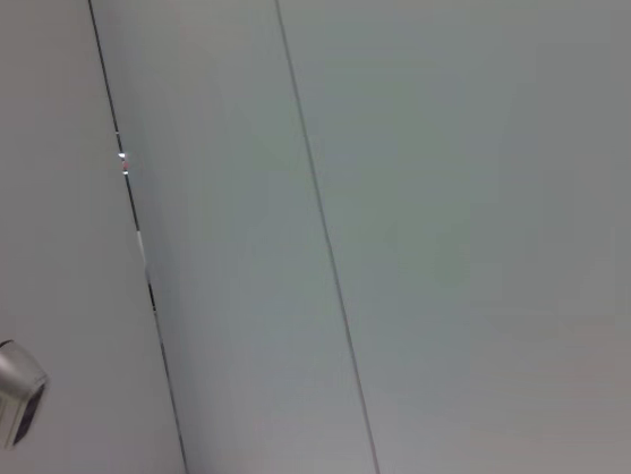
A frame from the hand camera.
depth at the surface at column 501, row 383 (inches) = 19.8
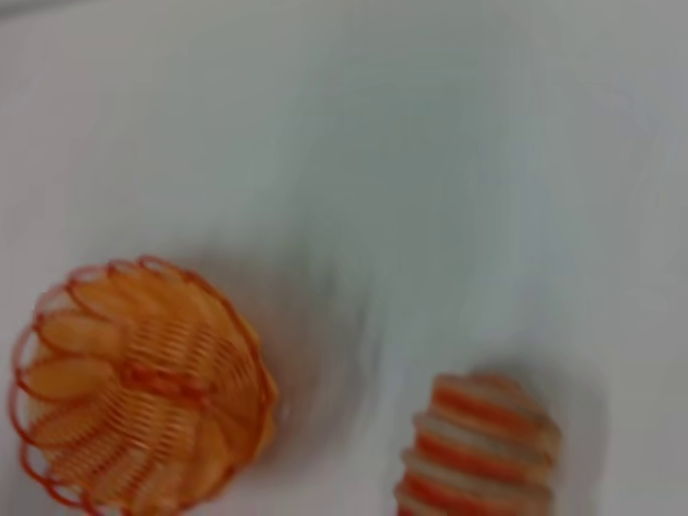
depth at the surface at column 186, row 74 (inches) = 17.6
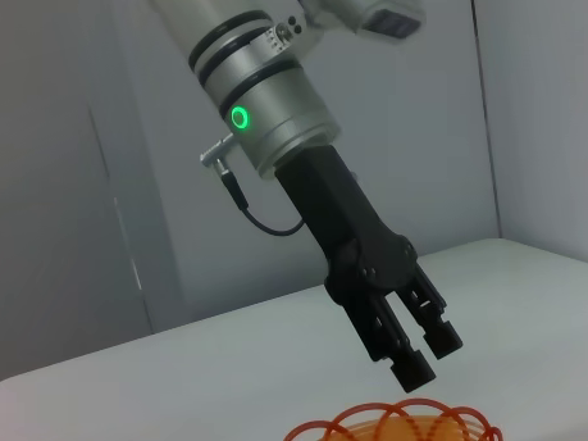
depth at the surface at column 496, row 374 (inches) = 22.6
